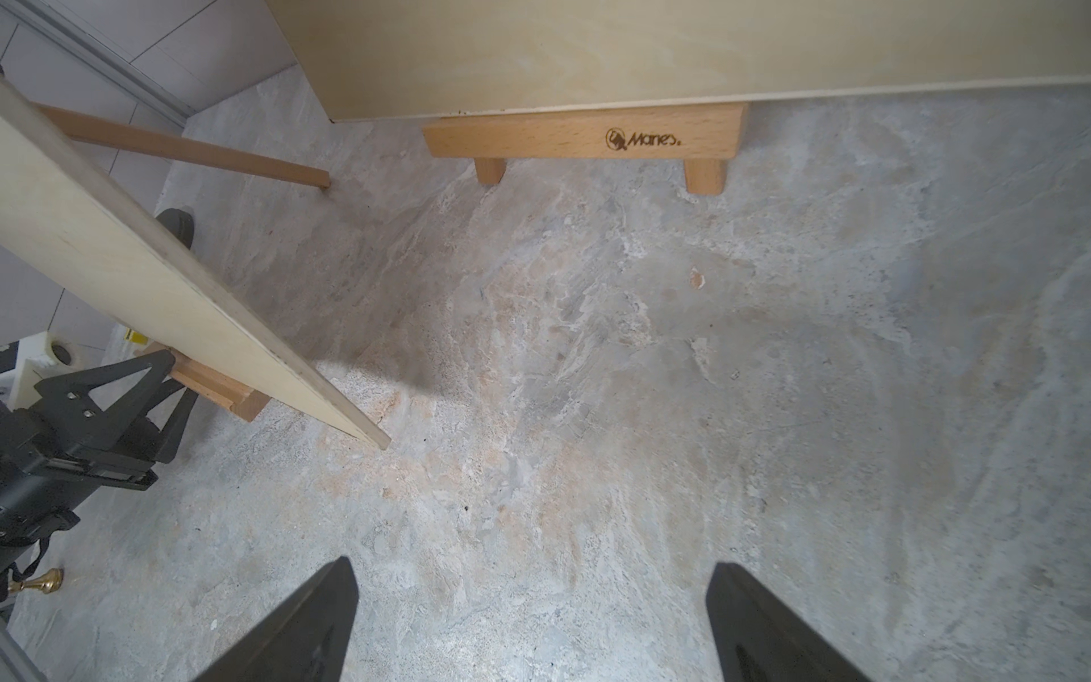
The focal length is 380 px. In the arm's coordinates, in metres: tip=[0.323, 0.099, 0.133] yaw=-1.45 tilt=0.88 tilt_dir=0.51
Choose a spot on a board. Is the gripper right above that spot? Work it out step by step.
Board: at (392, 58)
Going straight down, the gripper lands at: (630, 536)
Gap right in the image ~ -0.116 m
Gap up in the image ~ 0.275 m
Image right, in the arm's axes = (cos(yaw), sin(yaw)) = (cos(-1.45), sin(-1.45)) = (0.121, -0.993)
Image up, in the arm's axes = (-sin(yaw), cos(yaw)) = (0.993, 0.121)
Move = gap right * image right + gap up * image up = -0.116 * (0.121, -0.993) + 0.275 * (0.993, 0.121) = (0.259, 0.148) m
Goal = tip + move = (0.323, 0.099) + (0.259, 0.148) = (0.582, 0.247) m
Distance to move = sqrt(0.259**2 + 0.148**2) = 0.298 m
Lined up (within 0.02 m)? 0.298 >= 0.02, so no
